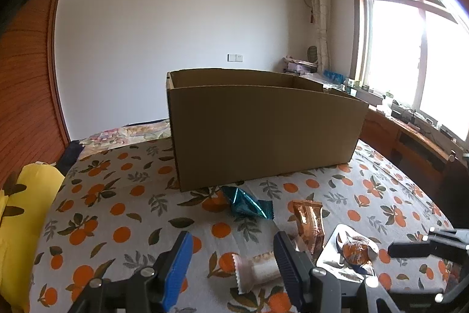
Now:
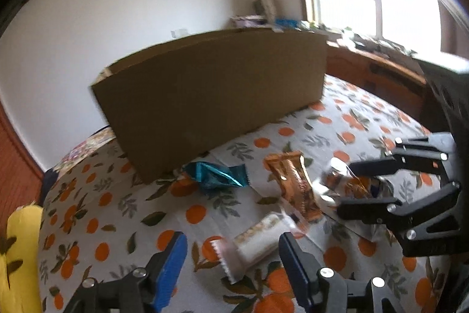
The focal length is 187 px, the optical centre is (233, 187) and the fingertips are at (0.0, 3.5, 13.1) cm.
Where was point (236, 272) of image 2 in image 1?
[245, 286]
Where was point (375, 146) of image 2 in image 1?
[384, 212]
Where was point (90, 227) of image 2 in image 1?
[115, 209]
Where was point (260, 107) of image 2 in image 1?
[296, 156]
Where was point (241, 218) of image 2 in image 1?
[259, 244]
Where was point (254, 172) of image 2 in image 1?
[278, 210]
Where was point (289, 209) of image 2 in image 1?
[302, 247]
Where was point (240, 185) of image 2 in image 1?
[265, 217]
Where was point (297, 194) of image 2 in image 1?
[312, 237]
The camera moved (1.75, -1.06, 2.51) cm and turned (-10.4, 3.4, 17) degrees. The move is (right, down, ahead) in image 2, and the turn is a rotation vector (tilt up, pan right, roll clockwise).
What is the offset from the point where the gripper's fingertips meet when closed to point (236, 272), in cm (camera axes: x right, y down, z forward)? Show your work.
In image 1: (245, 286)
Lens distortion: too large to triangulate
Depth by eye ≈ 11.6 cm
Right of the camera ≈ 0.2 cm
Down from the camera ≈ 5.7 cm
Offset = (right, down, depth) - fingertips = (0.2, 5.7, 11.6) - (0.0, 3.5, 13.1) = (0.2, 2.2, -1.5) cm
Is that point where the fingertips would close? maybe
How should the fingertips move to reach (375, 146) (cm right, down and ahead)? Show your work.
In image 1: (384, 212)
Lens distortion: too large to triangulate
Depth by eye ≈ 18.8 cm
Right of the camera ≈ 18.5 cm
Down from the camera ≈ -5.4 cm
Offset = (right, down, depth) - fingertips = (18.5, -5.4, 18.8) - (0.0, 3.5, 13.1) = (18.5, -8.9, 5.7) cm
Is that point where the fingertips would close? no
